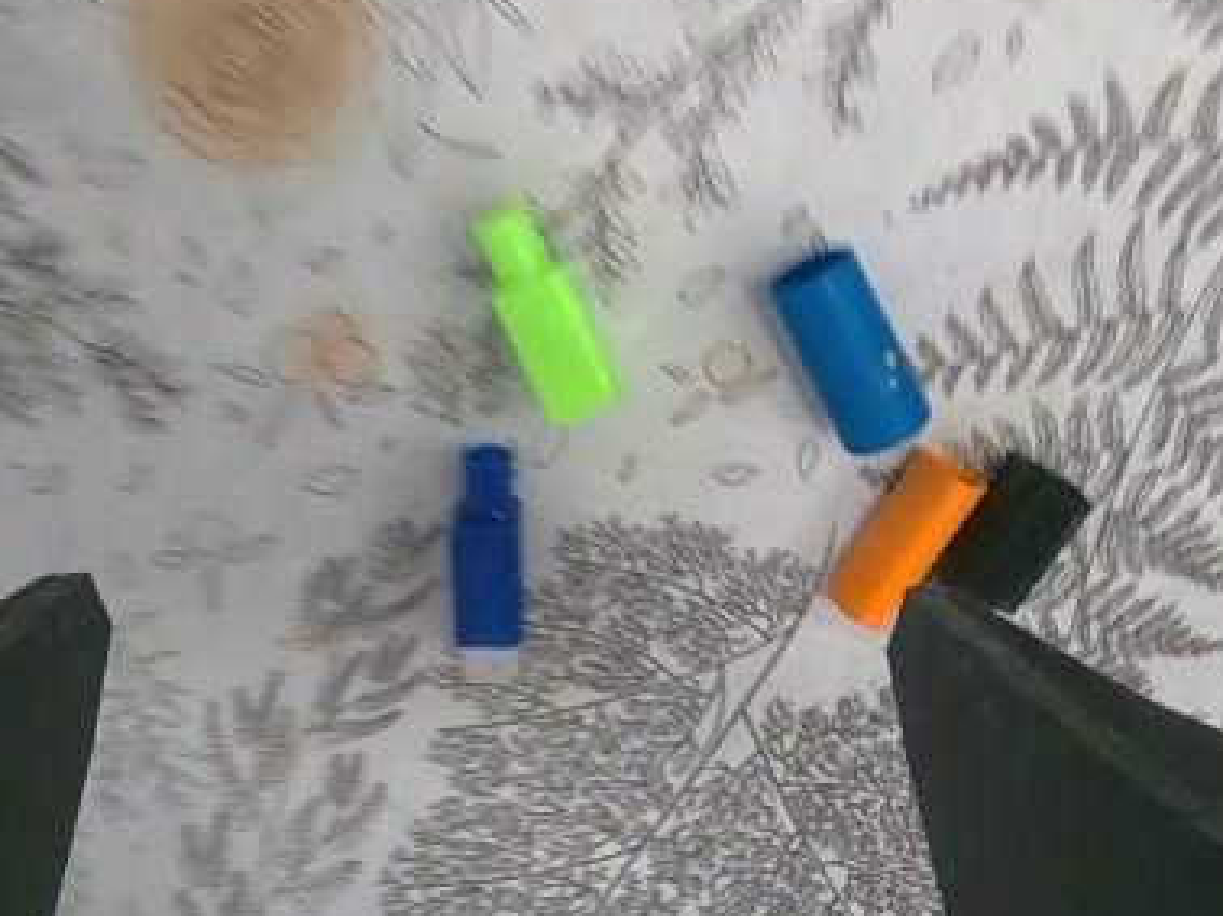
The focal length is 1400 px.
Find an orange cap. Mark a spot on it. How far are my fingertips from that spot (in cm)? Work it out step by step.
Where the fingertips would meet: at (503, 608), depth ~ 14.9 cm
Orange cap: at (923, 513), depth ~ 23.0 cm
Ahead = object depth - fingertip depth = 23.0 - 14.9 = 8.1 cm
Right of the fingertips ~ 6.8 cm
Down from the fingertips ~ -0.5 cm
Total distance = sqrt(ahead**2 + right**2 + down**2) = sqrt(8.1**2 + 6.8**2 + (-0.5)**2) = 10.6 cm
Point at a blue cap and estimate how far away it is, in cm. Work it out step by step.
Position in the image: (826, 305)
Edge pixels: (806, 264), (895, 444)
Span in the image = sqrt((895 - 806)**2 + (444 - 264)**2) = 201 px
Physical span ~ 3.2 cm
Distance = focal length * physical span / span in the image = 1400 * 3.2 / 201 = 22.3 cm
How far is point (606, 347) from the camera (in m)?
0.23
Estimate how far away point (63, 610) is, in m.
0.14
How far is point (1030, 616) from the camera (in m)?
0.24
